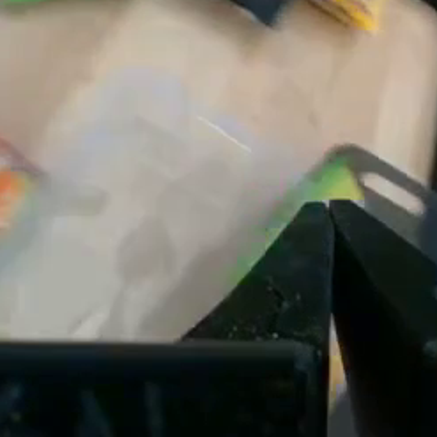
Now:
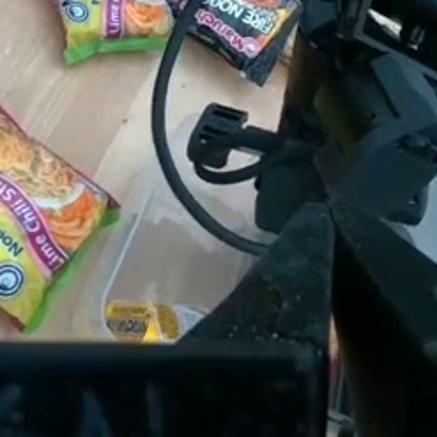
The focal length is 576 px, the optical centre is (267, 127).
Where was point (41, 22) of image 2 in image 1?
out of view
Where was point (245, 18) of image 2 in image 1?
out of view
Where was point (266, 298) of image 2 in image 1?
on the gripper
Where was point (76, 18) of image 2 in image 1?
out of view
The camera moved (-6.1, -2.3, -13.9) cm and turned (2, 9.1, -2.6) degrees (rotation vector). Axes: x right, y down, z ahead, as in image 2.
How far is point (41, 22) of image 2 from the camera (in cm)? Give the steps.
In image 1: out of view, so can't triangulate
Depth by eye ≈ 51.0 cm
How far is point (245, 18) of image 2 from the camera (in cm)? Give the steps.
In image 1: out of view, so can't triangulate
Depth by eye ≈ 61.6 cm
